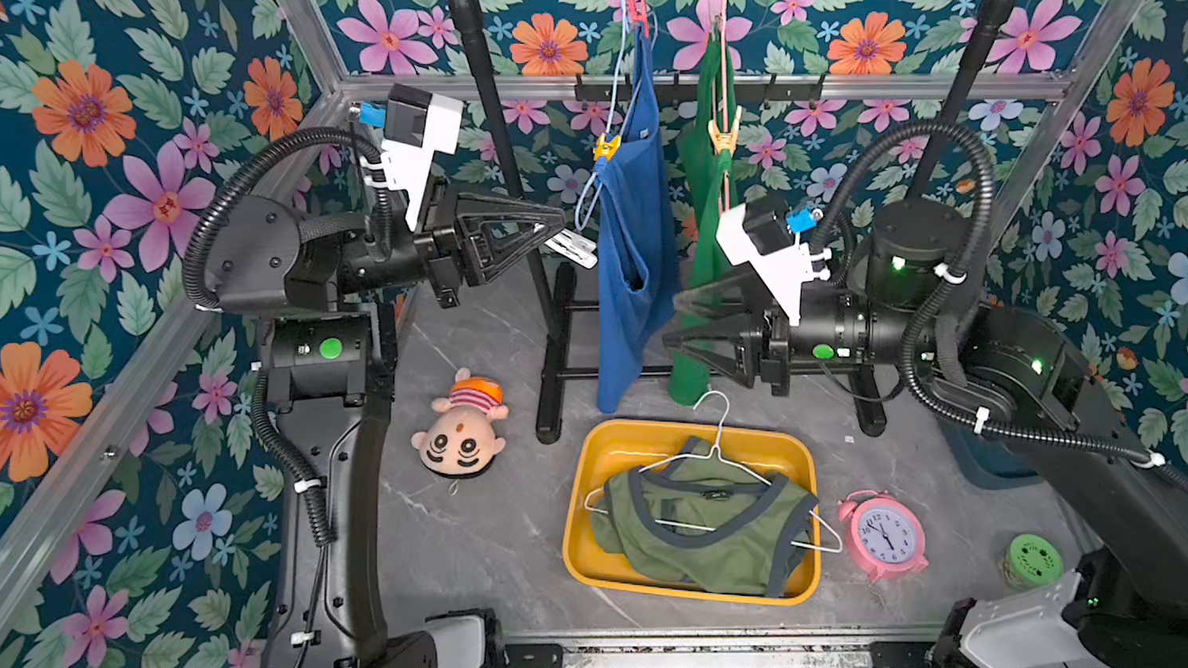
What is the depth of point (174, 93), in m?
0.67
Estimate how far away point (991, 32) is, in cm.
63.5
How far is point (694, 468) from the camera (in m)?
0.88
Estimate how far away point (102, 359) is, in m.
0.59
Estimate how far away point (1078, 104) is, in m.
0.96
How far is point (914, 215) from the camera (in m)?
0.38
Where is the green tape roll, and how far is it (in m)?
(1039, 564), 0.795 m
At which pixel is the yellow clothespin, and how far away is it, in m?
(605, 147), 0.588 m
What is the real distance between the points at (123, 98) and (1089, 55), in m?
1.27
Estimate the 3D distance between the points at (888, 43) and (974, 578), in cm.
81.1
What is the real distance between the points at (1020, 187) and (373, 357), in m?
1.12
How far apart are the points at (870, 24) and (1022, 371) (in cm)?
71.3
